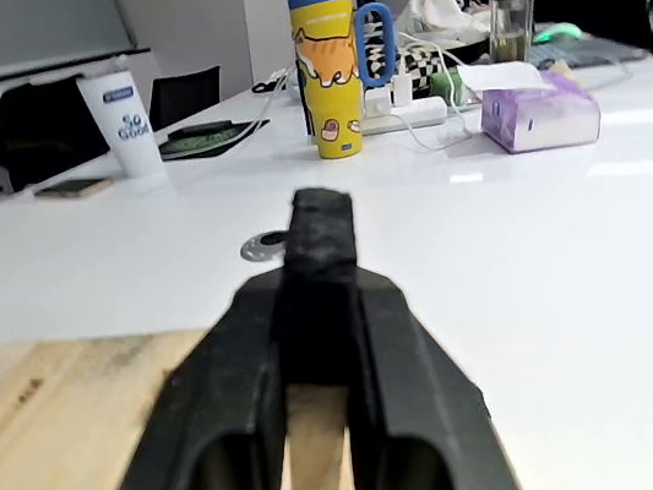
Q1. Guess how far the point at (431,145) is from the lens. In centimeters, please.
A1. 49.7

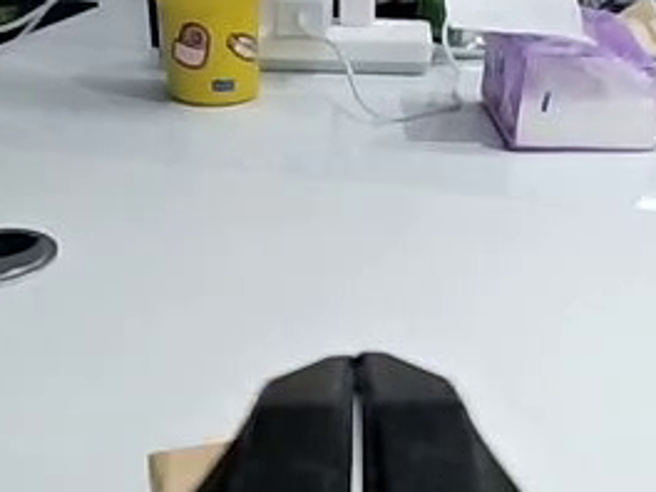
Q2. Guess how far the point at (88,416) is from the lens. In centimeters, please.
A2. 24.9

